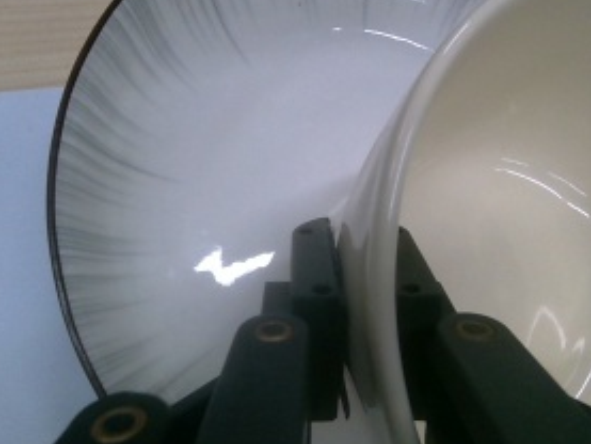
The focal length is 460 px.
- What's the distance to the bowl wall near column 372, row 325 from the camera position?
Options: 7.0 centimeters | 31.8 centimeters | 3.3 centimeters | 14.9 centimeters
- 7.0 centimeters
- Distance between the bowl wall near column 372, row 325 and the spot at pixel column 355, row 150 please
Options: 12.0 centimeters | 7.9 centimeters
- 7.9 centimeters
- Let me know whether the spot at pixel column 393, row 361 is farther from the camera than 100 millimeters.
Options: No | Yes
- No
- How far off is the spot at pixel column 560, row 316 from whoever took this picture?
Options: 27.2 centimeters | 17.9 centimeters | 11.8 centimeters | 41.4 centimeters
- 11.8 centimeters
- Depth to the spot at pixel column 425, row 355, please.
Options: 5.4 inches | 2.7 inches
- 2.7 inches
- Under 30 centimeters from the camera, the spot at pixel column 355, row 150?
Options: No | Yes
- Yes
